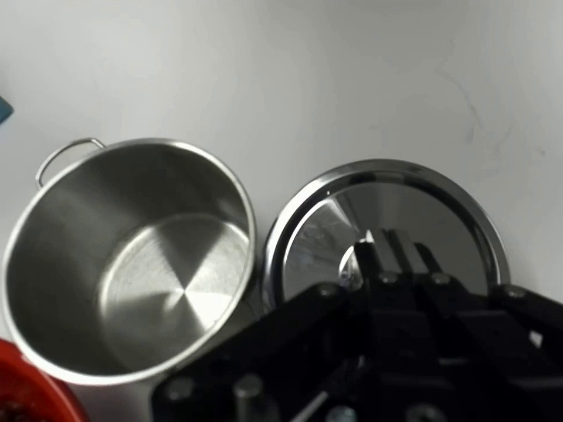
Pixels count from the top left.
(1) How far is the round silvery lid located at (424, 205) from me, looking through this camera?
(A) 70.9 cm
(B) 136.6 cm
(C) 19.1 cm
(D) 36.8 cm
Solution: C
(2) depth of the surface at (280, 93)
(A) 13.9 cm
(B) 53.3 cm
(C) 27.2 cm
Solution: C
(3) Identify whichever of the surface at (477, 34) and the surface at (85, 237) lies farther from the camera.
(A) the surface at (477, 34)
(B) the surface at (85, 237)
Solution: A
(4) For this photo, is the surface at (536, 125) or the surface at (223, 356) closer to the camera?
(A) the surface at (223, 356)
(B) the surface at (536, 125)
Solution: A
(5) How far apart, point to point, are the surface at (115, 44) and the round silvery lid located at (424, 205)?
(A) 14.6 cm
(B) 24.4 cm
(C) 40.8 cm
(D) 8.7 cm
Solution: B
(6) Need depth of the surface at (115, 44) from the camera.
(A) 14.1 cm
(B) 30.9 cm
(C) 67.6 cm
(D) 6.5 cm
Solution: B
